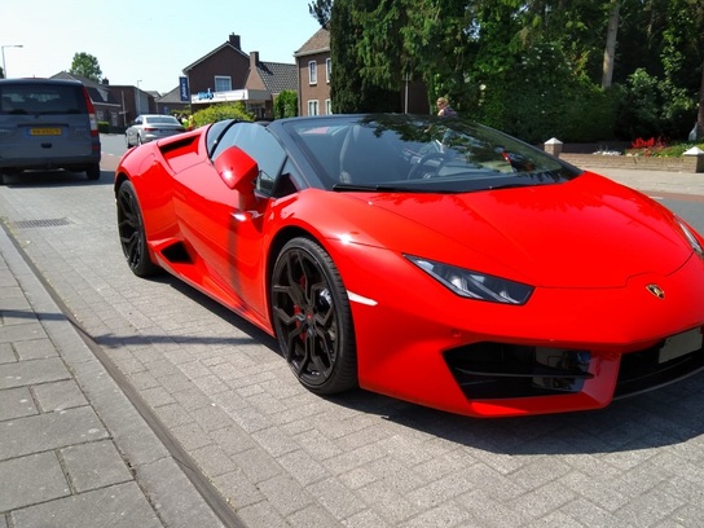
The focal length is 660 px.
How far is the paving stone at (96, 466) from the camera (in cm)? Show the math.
Endpoints: (66, 471), (122, 458)
Actual size ≈ 20.3 cm
Size in pixels = √((122 - 66)² + (471 - 458)²) = 57 px
Distance from the camera = focal length × actual size / size in pixels = 660 × 20.3 / 57 = 235.1 cm
